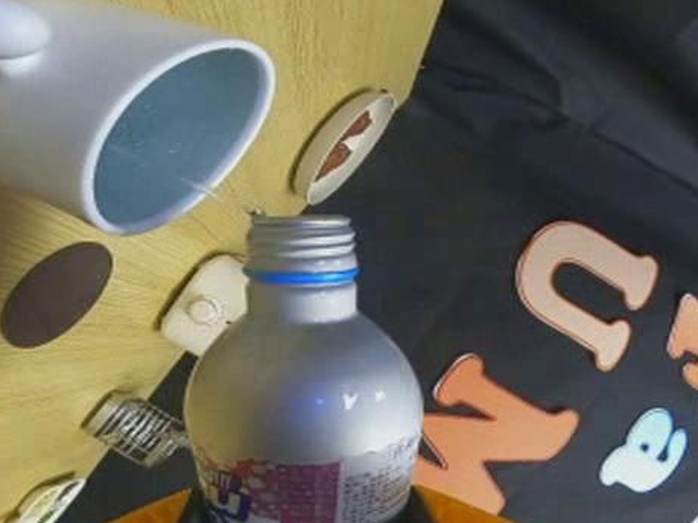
Which of the spot at pixel (466, 222) and the silver bottle located at (301, 406) is at the front, depth-wise?
The spot at pixel (466, 222) and the silver bottle located at (301, 406) differ in depth, and the closer of them is the silver bottle located at (301, 406).
Please give distance of the spot at pixel (326, 441) from the spot at pixel (338, 359).
The actual distance between the spot at pixel (326, 441) and the spot at pixel (338, 359) is close to 2.2 cm.
Give me the direct distance from the spot at pixel (581, 456) to the silver bottle located at (301, 406).
The distance of the spot at pixel (581, 456) from the silver bottle located at (301, 406) is about 73.4 cm.
